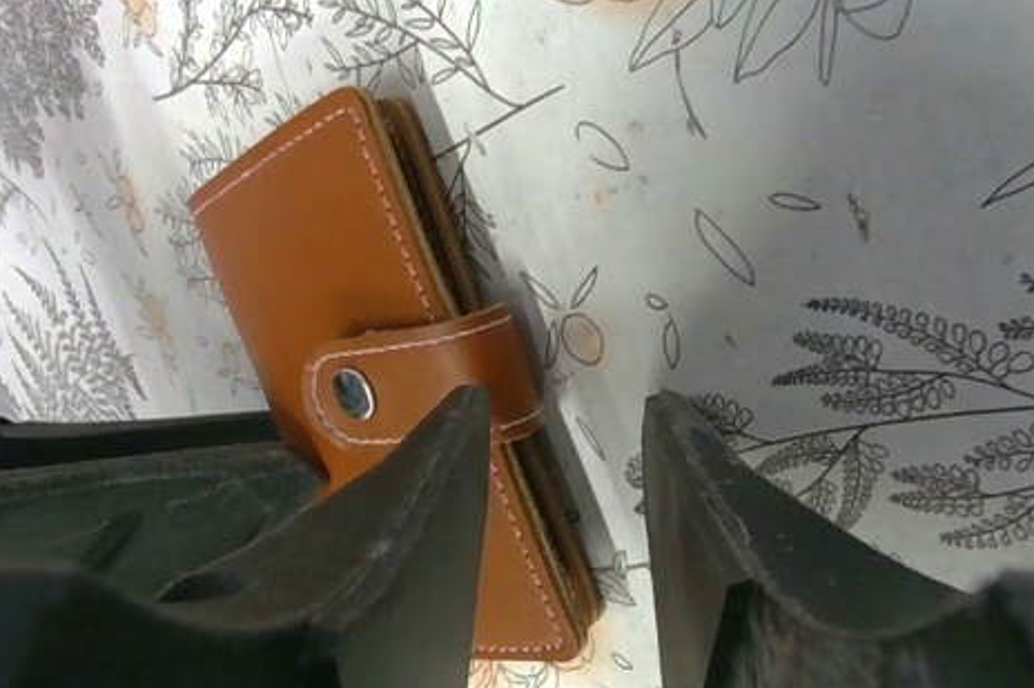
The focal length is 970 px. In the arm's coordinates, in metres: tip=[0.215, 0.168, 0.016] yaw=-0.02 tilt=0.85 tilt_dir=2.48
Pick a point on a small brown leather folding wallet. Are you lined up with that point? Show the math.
Small brown leather folding wallet: at (375, 332)
Spot straight below the gripper: (620, 381)
Gap right in the image ≈ -0.041 m
Gap up in the image ≈ 0.002 m
Image right, in the arm's axes = (cos(yaw), sin(yaw)) = (cos(-0.02), sin(-0.02)) = (1.000, -0.020)
Image up, in the arm's axes = (-sin(yaw), cos(yaw)) = (0.020, 1.000)
Move = gap right * image right + gap up * image up = -0.041 * (1.000, -0.020) + 0.002 * (0.020, 1.000) = (-0.041, 0.003) m
New position = tip + move = (0.215, 0.168) + (-0.041, 0.003) = (0.174, 0.171) m
Distance to move = sqrt((-0.041)^2 + 0.003^2) = 0.041 m
Lined up (within 0.02 m)? 0.041 >= 0.02, so no
